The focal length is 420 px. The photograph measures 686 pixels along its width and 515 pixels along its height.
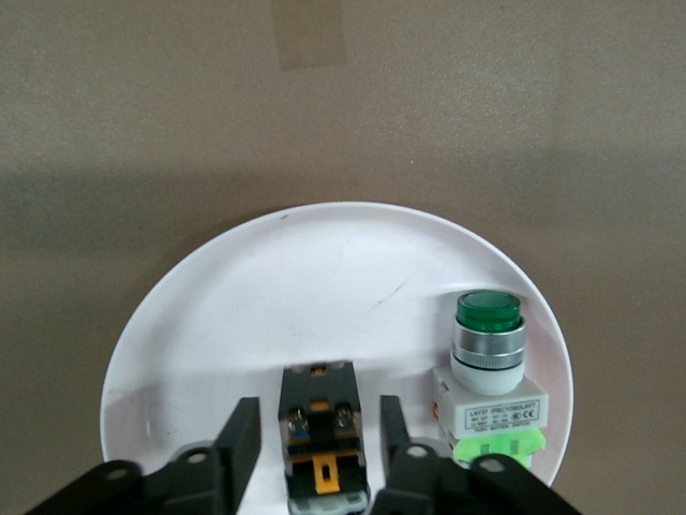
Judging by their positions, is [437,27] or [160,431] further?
[160,431]

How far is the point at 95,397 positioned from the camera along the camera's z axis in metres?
0.169

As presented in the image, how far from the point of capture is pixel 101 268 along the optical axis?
0.156m

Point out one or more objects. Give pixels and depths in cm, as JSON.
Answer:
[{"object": "orange switch", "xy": [322, 429], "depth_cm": 14.8}, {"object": "pale pink plate", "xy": [322, 279], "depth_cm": 16.2}, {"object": "green-and-white switch", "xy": [489, 365], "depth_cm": 15.1}]

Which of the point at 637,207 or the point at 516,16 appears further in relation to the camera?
the point at 637,207

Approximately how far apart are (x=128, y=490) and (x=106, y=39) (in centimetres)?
13.8

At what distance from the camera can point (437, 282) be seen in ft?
0.541

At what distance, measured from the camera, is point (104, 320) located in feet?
0.528

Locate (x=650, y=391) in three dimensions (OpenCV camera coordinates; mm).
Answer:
(142, 60, 192)

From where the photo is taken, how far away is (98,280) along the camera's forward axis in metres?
0.157

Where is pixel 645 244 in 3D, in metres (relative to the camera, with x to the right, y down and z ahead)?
(0.126, -0.008, 0.173)

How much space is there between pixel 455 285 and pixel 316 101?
8.7 cm

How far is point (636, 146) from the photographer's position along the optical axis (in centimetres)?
16.3

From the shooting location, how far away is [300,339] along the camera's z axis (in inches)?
6.61

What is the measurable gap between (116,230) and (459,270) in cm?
13.1

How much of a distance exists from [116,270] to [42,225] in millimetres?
30

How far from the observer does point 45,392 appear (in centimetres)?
16.6
